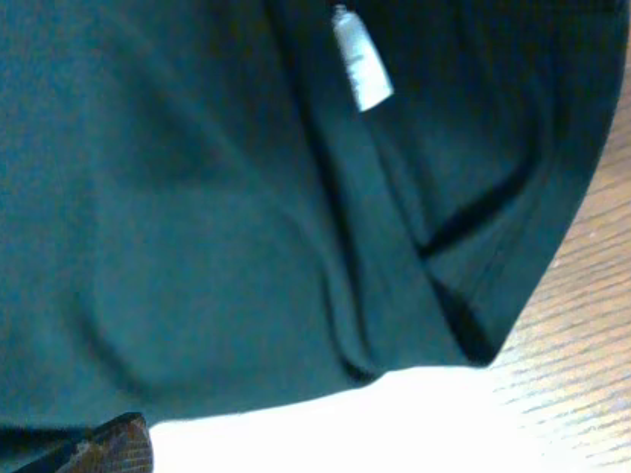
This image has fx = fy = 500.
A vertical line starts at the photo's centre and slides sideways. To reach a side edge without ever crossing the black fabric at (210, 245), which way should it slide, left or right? right
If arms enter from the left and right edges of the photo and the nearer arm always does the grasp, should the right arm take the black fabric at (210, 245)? no
